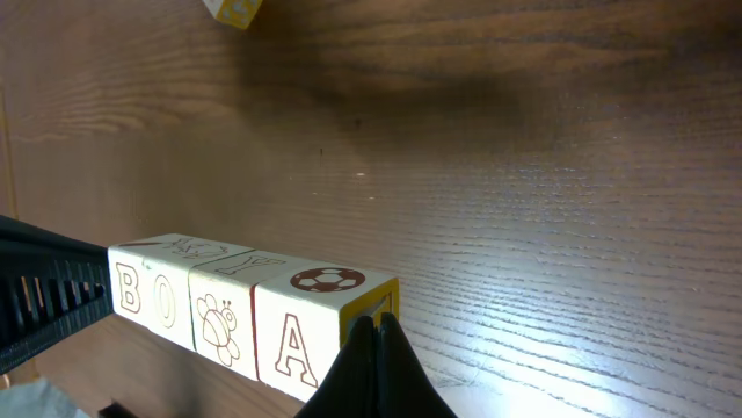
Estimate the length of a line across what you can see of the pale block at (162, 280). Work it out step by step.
Actual size ~ 3.8 cm
Opposite edges: (140, 323), (186, 236)
Apparent size = sqrt((186 - 140)**2 + (323 - 236)**2) = 98 px
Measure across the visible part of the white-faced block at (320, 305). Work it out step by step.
Actual size ~ 4.0 cm
Opposite edges: (259, 364), (359, 269)
Apparent size = sqrt((359 - 259)**2 + (364 - 269)**2) = 138 px
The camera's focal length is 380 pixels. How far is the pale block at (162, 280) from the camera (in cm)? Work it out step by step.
Distance = focal length * actual size / apparent size = 380 * 3.8 / 98 = 14.7 cm
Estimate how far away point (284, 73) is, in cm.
28.3
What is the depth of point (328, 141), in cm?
26.5
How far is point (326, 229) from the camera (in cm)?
27.5
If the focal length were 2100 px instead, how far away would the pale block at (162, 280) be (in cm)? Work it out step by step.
Distance = focal length * actual size / apparent size = 2100 * 3.8 / 98 = 81.4 cm
